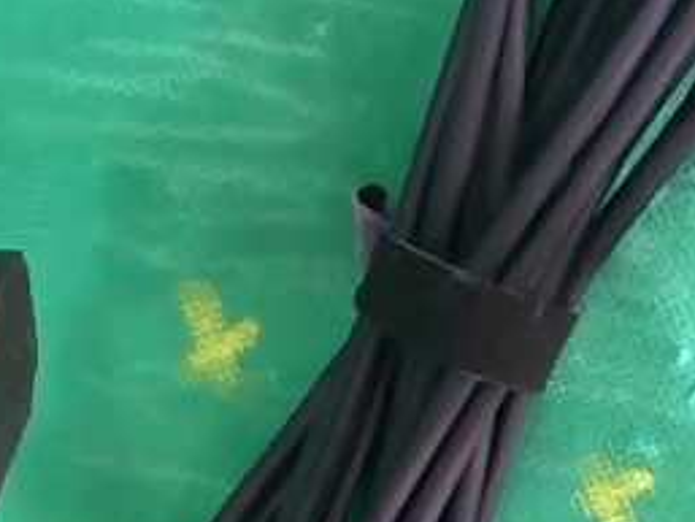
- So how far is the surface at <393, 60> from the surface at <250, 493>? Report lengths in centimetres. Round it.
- about 6 cm
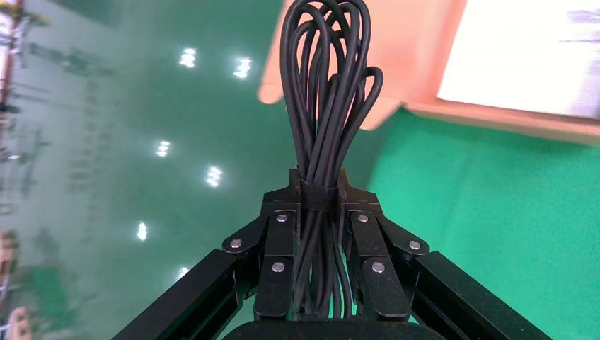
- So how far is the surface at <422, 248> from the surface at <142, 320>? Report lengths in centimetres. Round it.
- about 9 cm
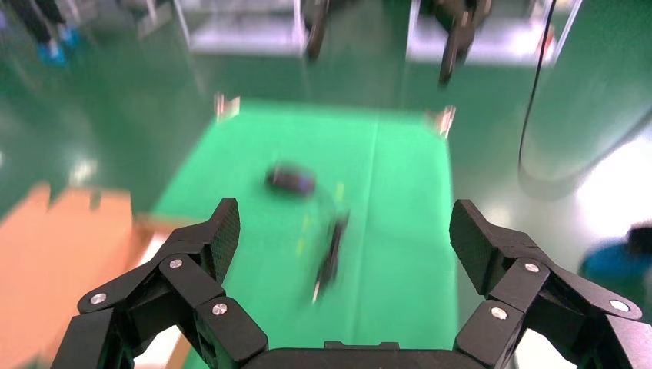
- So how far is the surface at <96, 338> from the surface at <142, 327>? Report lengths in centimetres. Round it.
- about 2 cm
